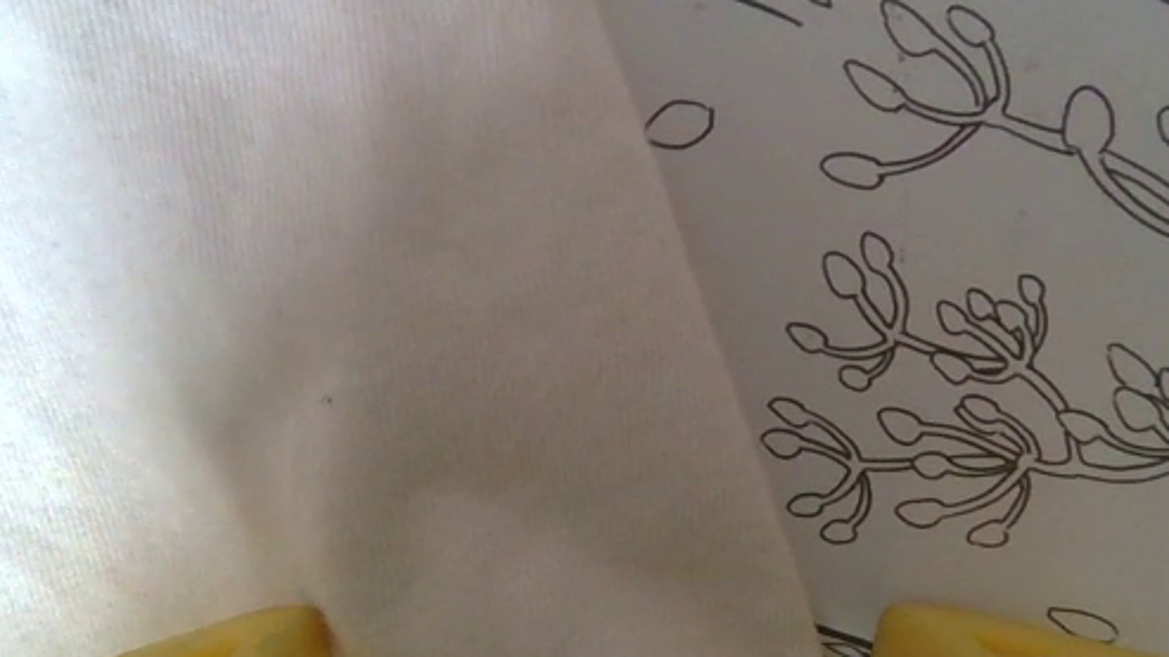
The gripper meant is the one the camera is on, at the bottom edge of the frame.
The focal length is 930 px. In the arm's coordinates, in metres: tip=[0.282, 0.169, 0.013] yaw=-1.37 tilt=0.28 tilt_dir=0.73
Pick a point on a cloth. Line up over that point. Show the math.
Cloth: pixel (264, 281)
Where the gripper would land: (611, 646)
Error right in the picture ≈ -0.032 m
Error up in the picture ≈ 0.037 m
Picture right, in the arm's axes = (cos(yaw), sin(yaw)) = (cos(-1.37), sin(-1.37)) = (0.199, -0.980)
Picture up, in the arm's axes = (-sin(yaw), cos(yaw)) = (0.980, 0.199)
Move = error right × picture right + error up × picture up = -0.032 × (0.199, -0.980) + 0.037 × (0.980, 0.199) = (0.030, 0.039) m
New position = tip + move = (0.282, 0.169) + (0.030, 0.039) = (0.312, 0.208) m
Length of the move = √(0.030² + 0.039²) = 0.049 m
Lined up to begin with (within 0.02 m)? 0.049 ≥ 0.02, so no
